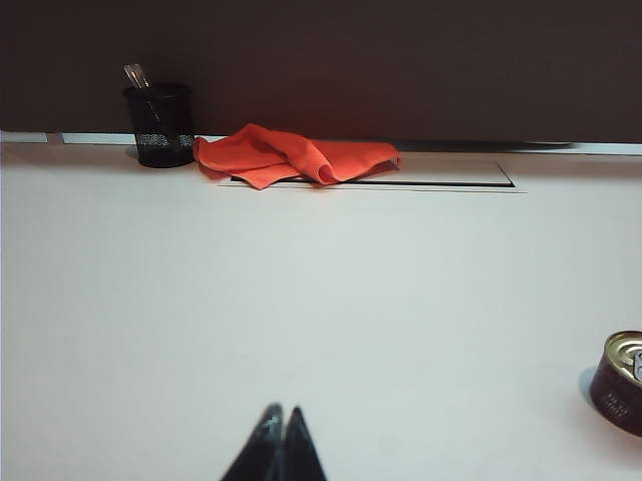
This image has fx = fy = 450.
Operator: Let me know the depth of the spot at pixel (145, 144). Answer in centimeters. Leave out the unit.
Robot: 66.0
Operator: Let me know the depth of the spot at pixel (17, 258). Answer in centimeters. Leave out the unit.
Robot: 44.7
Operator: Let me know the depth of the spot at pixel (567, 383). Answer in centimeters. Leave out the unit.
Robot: 30.6
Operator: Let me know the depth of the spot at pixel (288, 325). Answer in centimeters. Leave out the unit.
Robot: 35.8
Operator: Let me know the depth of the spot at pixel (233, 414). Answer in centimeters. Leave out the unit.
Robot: 28.4
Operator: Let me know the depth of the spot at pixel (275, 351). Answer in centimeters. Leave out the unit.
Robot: 33.3
